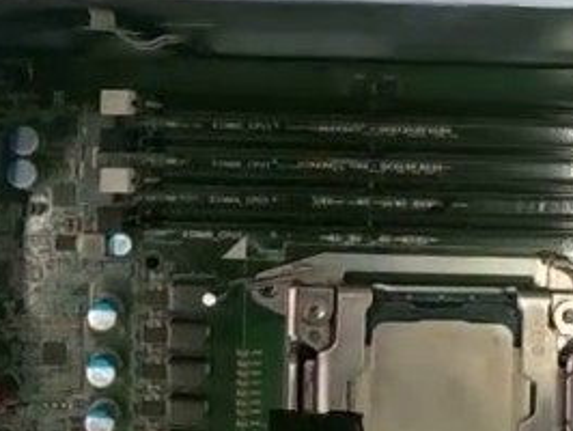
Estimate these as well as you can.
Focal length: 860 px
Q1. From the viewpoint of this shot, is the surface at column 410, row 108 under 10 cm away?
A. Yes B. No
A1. B.

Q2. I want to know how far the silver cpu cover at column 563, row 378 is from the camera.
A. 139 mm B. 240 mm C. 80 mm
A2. B.

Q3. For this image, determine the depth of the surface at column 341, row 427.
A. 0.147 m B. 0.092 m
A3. A.

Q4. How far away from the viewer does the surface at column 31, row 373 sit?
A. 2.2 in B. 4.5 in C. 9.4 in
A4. C.

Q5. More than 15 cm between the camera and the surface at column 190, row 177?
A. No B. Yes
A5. B.

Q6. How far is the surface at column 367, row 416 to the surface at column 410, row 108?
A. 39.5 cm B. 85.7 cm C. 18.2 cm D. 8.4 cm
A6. D.

